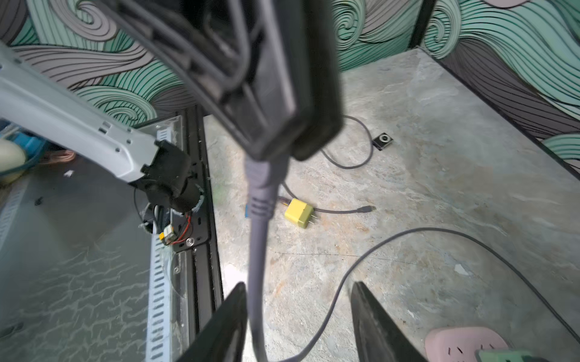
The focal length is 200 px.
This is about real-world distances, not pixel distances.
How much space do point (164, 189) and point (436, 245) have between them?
1.579ft

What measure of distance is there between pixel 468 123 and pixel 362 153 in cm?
27.3

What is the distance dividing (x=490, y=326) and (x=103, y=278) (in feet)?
2.179

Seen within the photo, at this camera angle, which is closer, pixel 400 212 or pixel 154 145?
pixel 154 145

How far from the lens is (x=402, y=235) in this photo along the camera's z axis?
1.248 ft

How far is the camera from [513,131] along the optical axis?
0.474 meters

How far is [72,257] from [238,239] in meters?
0.346

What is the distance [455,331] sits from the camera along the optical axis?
28.5 cm

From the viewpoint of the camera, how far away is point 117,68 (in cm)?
47.9

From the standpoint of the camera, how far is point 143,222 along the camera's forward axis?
43.9 centimetres

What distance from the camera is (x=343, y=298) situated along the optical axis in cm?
33.9

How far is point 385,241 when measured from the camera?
0.378 m

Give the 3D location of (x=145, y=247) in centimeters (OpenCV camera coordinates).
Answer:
(-30.5, 13.0, 41.3)

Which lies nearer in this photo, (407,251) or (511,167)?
(407,251)

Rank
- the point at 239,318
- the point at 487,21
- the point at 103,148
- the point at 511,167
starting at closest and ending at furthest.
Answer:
1. the point at 239,318
2. the point at 103,148
3. the point at 511,167
4. the point at 487,21

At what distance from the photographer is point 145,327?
0.340m

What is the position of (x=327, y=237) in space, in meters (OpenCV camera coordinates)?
(0.063, 0.105, 0.391)
